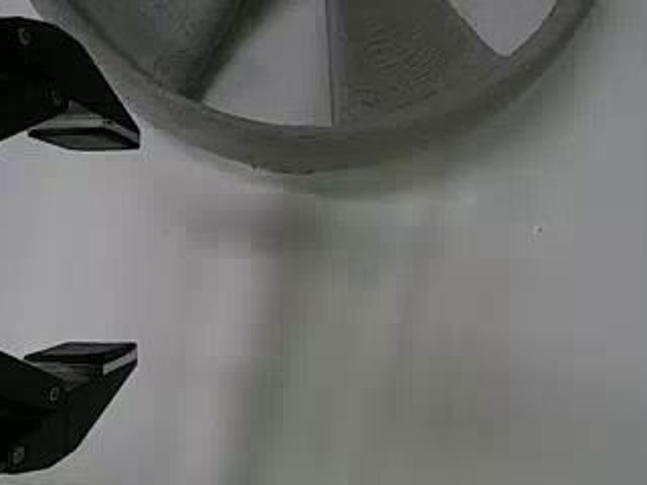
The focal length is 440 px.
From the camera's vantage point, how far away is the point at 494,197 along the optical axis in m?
0.230

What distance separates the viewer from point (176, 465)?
222mm

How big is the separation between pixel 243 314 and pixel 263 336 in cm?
1.5

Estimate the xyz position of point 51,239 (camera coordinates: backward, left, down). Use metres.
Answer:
(-0.226, 0.141, -0.002)

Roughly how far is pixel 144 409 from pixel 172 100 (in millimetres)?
153

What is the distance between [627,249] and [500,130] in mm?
93

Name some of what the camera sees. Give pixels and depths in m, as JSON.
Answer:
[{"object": "gray spoked wheel", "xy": [340, 150], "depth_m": 0.196}, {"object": "white table", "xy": [502, 354], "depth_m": 0.225}]

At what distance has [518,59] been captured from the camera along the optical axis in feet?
0.633

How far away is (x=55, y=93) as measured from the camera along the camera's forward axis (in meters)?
0.108

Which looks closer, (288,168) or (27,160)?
(288,168)

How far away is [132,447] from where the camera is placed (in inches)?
8.73

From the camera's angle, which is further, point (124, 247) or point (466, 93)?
point (124, 247)

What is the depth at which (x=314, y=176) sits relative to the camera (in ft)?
0.750

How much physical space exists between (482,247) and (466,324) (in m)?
0.041

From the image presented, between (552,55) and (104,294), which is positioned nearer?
(552,55)

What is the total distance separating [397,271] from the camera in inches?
8.93

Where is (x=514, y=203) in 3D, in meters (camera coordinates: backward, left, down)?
(-0.230, -0.101, -0.021)

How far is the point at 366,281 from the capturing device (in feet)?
0.743
